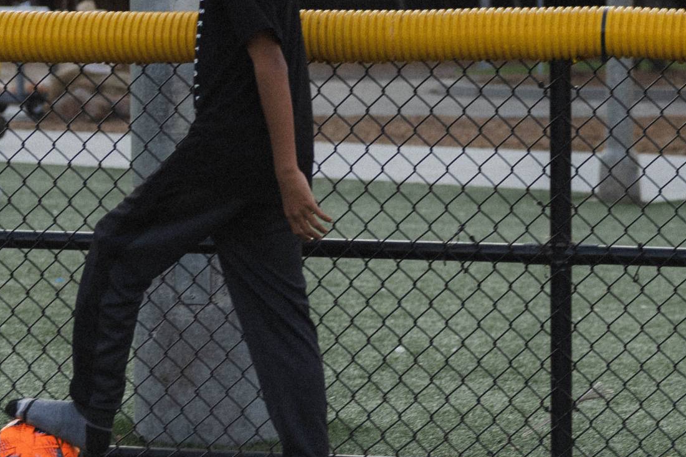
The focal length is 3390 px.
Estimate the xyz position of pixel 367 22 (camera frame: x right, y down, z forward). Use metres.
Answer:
(0.06, -0.55, 9.04)

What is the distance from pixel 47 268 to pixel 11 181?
31.0 feet

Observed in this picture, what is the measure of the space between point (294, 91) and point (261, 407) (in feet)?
7.15

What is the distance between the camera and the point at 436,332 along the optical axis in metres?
14.8

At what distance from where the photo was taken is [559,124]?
9133mm

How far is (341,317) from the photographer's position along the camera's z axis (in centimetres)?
1576

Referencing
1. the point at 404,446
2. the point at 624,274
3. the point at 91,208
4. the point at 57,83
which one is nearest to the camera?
the point at 404,446

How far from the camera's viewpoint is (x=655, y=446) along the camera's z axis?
36.9 feet

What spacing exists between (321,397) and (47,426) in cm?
75

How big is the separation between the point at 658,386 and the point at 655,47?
3.94 m

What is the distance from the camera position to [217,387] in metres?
10.5

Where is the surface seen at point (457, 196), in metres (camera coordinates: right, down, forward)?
(0.57, -0.16, 16.87)

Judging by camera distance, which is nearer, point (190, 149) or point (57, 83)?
point (190, 149)

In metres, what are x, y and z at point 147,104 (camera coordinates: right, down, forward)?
(-0.59, -0.38, 10.32)

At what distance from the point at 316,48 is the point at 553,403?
3.90 feet

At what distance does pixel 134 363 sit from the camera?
35.4ft

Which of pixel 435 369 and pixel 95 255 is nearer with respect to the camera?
pixel 95 255

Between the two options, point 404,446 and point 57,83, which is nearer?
point 404,446

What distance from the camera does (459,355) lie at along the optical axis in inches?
551

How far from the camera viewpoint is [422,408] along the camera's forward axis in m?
12.2

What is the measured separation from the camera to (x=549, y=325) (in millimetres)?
15343

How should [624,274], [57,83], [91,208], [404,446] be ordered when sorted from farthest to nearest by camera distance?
[57,83], [91,208], [624,274], [404,446]

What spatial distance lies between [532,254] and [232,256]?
0.89 m
